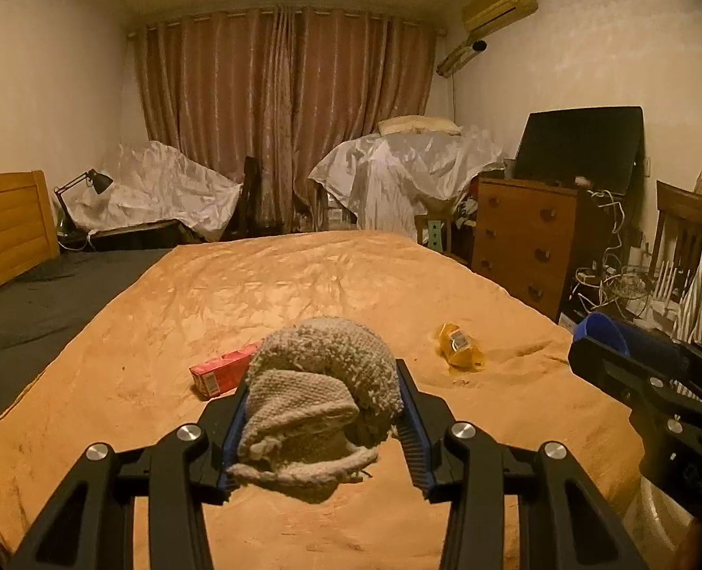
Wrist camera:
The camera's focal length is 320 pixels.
| depth of the large bed near (304,283) | 0.87 m |
| depth of the wooden dresser near (524,241) | 1.41 m |
| depth of the point at (543,345) | 0.50 m |
| depth of the point at (205,195) | 2.05 m |
| depth of the bundled grey knitted cloth near (320,409) | 0.08 m |
